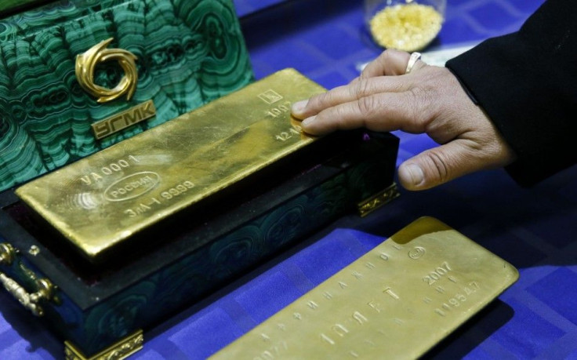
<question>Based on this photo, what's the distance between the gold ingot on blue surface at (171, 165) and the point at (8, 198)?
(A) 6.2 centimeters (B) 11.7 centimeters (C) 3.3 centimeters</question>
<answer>B</answer>
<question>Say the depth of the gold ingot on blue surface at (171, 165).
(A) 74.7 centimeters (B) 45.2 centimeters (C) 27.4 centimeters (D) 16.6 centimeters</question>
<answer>A</answer>
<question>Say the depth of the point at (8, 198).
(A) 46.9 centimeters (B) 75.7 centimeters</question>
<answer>B</answer>
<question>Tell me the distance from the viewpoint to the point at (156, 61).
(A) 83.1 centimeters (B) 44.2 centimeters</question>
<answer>A</answer>
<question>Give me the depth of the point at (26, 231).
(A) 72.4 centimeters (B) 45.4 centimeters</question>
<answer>A</answer>
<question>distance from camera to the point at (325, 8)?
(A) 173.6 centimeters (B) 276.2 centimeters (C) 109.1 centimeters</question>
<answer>C</answer>
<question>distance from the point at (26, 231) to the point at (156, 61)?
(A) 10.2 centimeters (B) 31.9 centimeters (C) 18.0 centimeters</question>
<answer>C</answer>
